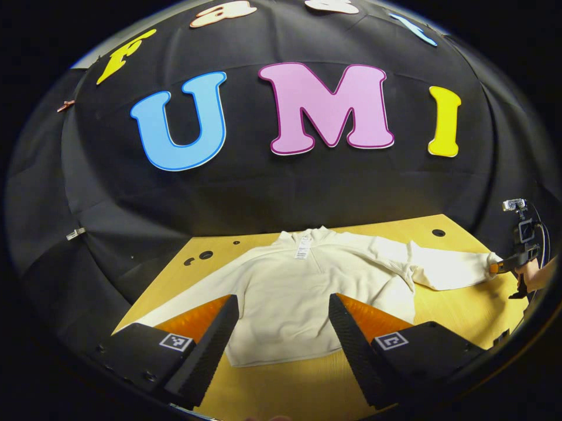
Camera-to-spot at pixel (294, 348) range? Roughly is fine.
Answer:
about 245 millimetres
Camera-to-spot at pixel (290, 271) range? Roughly is fine.
Answer:
about 484 millimetres
Camera-to-spot at pixel (233, 110) range? Roughly is fine.
Answer:
about 412 millimetres
